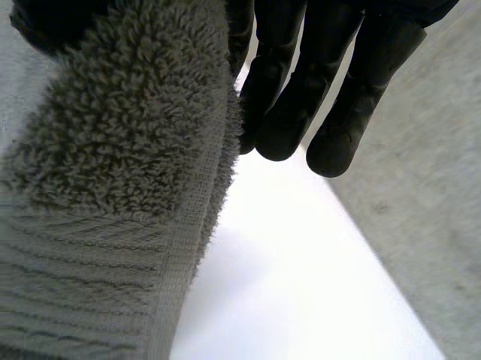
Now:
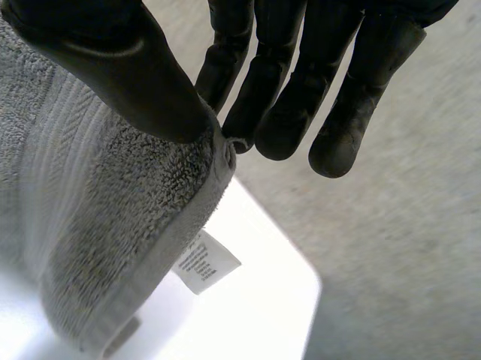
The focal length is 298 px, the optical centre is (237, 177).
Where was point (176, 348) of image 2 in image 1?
out of view
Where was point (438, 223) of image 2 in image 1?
out of view
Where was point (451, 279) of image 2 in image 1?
out of view
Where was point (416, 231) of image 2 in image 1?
out of view
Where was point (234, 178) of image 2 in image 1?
[372, 252]
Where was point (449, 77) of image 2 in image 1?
out of view
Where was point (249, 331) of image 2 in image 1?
out of view
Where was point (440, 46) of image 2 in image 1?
out of view
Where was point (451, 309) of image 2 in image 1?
out of view
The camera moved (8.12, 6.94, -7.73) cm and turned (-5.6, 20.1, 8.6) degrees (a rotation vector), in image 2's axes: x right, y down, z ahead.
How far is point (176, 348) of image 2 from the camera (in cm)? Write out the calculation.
Same point in image 1: out of view, so can't triangulate
Depth by eye ~ 41.2 cm
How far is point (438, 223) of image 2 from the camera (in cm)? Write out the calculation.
Same point in image 1: out of view, so can't triangulate
Depth by eye ~ 63.8 cm
